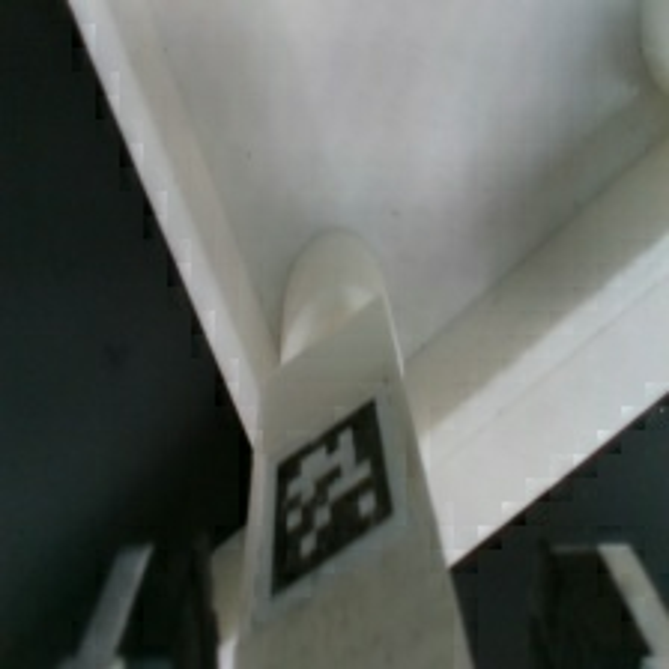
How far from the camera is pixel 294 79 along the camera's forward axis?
0.13 meters

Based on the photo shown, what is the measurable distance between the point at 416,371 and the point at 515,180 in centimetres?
4.4

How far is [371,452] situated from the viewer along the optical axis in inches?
3.24

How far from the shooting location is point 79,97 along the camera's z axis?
0.13 metres

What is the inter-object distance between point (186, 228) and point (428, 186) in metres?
0.07

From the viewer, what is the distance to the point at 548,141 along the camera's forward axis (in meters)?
0.14

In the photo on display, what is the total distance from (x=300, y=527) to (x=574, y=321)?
0.285 feet

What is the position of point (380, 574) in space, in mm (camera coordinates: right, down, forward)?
(6, 20, 68)

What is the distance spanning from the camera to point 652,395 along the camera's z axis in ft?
0.44

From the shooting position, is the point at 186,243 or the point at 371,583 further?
the point at 186,243

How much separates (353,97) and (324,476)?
0.239ft

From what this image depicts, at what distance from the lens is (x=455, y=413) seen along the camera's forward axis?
131 mm

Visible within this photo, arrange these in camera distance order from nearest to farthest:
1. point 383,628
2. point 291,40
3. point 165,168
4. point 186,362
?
point 383,628, point 165,168, point 291,40, point 186,362

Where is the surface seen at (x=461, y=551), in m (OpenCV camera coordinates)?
(0.037, 0.038, 0.142)

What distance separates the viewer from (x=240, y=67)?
0.427 ft

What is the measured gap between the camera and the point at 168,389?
0.15 metres

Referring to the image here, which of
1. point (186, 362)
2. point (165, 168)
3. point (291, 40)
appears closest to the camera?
point (165, 168)

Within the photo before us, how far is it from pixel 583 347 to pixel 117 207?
0.437 feet

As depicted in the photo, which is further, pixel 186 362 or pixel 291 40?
pixel 186 362

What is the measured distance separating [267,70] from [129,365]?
68mm

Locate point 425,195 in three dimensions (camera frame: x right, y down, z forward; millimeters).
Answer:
(26, -23, 143)

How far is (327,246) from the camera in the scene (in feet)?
0.46

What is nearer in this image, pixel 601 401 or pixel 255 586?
pixel 255 586
